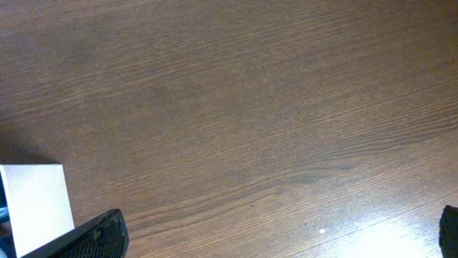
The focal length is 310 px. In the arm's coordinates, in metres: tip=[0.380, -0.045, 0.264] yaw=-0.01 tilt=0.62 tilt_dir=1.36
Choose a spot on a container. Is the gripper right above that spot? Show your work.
Container: at (32, 201)
Going straight down, the gripper lands at: (240, 184)
Gap right in the picture ≈ -0.190 m
Gap up in the picture ≈ -0.014 m
Picture right, in the arm's axes = (cos(yaw), sin(yaw)) = (cos(-0.01), sin(-0.01)) = (1.000, -0.010)
Picture up, in the arm's axes = (-sin(yaw), cos(yaw)) = (0.010, 1.000)
Move = gap right × picture right + gap up × picture up = -0.190 × (1.000, -0.010) + (-0.014) × (0.010, 1.000) = (-0.190, -0.012) m
Goal = tip + move = (0.380, -0.045) + (-0.190, -0.012) = (0.190, -0.057) m
Length of the move = √((-0.190)² + (-0.012)²) = 0.190 m
Lined up (within 0.02 m)? 0.190 ≥ 0.02, so no
